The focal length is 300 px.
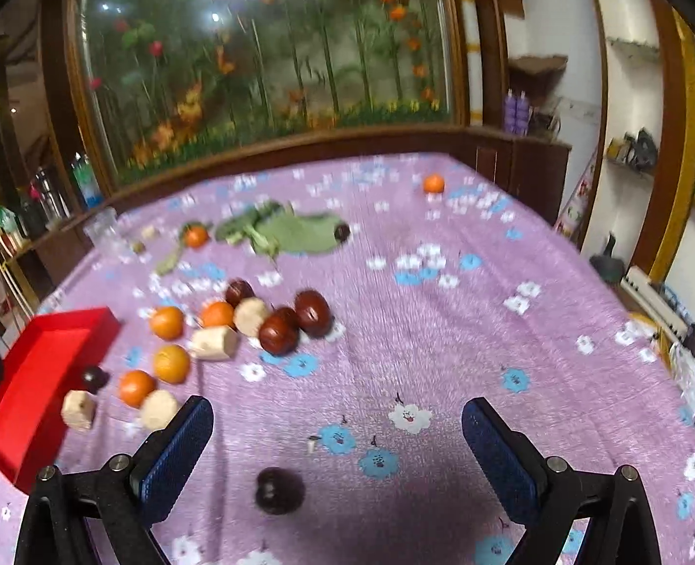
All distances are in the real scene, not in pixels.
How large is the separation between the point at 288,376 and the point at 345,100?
53.11 inches

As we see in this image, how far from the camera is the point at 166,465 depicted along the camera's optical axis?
0.06 meters

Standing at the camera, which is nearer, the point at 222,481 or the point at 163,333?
the point at 222,481

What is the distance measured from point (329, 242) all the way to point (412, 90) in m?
1.25

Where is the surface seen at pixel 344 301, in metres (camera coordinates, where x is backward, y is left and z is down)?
(-0.280, 0.003, 0.018)

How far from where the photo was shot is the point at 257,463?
160mm

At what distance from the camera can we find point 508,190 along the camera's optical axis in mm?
1296

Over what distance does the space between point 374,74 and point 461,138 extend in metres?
0.50

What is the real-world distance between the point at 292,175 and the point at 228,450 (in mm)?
572

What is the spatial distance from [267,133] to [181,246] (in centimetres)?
103.0

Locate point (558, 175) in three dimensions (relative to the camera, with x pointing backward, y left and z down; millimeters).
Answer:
(-1245, -1116, -596)

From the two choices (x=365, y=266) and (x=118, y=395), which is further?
(x=365, y=266)

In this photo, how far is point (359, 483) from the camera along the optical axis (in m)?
0.15

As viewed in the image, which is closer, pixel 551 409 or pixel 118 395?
pixel 551 409

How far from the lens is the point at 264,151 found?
119.0 cm

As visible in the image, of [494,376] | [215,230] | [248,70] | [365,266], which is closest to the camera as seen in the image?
[494,376]

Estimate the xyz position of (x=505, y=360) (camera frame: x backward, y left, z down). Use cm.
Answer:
(-20.6, -12.3, 5.8)

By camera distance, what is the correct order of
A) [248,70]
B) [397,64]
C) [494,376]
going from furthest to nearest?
1. [397,64]
2. [248,70]
3. [494,376]

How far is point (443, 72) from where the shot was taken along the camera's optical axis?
114.7 cm

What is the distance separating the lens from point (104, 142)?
1.04 meters

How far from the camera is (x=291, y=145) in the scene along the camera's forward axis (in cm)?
119.6

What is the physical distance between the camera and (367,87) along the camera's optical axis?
118.8 cm
